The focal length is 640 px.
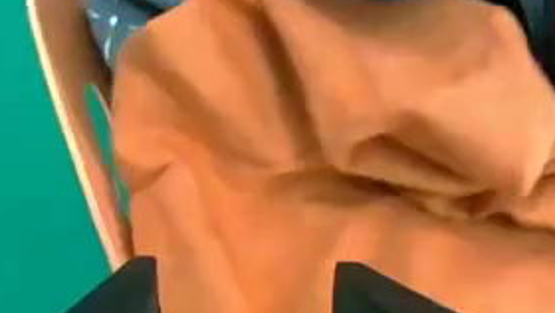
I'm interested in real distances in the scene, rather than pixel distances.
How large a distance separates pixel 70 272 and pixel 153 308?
9.51 inches

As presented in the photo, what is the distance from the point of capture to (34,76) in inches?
12.52

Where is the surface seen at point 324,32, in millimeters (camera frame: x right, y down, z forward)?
(11, -31, 167)

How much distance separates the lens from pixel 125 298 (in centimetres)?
8.4

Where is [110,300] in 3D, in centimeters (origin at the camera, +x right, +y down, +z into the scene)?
(-2.2, 1.9, 8.3)

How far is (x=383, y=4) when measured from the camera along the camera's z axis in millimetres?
169

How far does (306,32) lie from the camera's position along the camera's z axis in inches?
6.56

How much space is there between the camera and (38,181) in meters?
0.314

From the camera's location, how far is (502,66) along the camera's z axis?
16.5cm

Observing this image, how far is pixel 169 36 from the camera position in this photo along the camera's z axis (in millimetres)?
168

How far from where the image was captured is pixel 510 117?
6.52 inches
